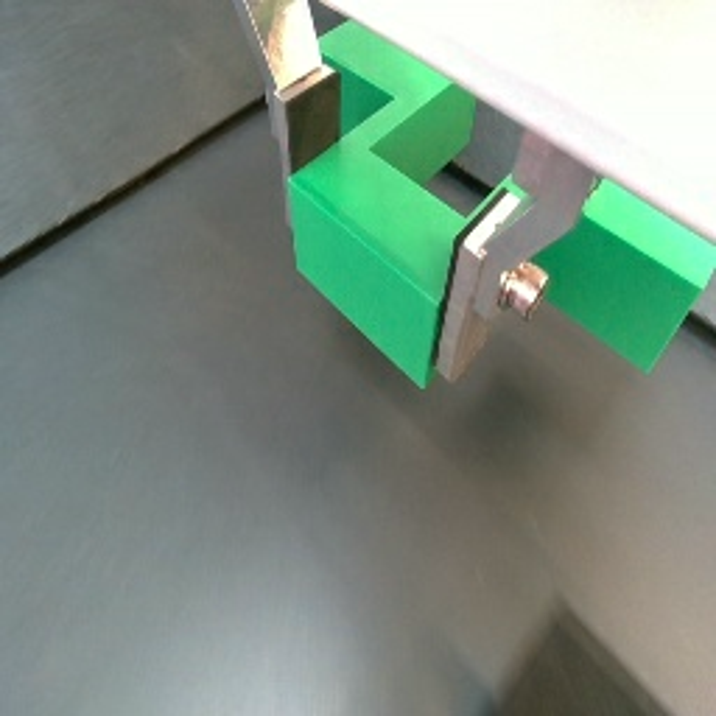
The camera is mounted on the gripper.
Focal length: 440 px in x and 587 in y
### depth from camera for the spot at pixel (71, 535)
Reply in plain English.
About 6.5 in.

### Camera-to-spot at pixel (418, 488) range? Reply in plain English.
6.8 in or so.

### Is the spot at pixel (309, 608) nearer than 10 in to the camera or not? True or false?
True.

### Estimate how far from the lens the spot at pixel (130, 261) is. Reply in plain English.
9.4 in, roughly.

### From the camera, how far is the spot at pixel (700, 370)? Reply in plain English.
7.8 in or so.

### What is the distance between the camera and the spot at pixel (328, 583)? Reply in plain English.
About 6.2 in.

### The spot at pixel (71, 535) is how far from the spot at pixel (683, 244)? Reply in plain English.
Straight line: 9.0 in.

### How far into the scene is the spot at pixel (683, 244), counting from the camera? Reply in plain English.
It's roughly 5.5 in from the lens.

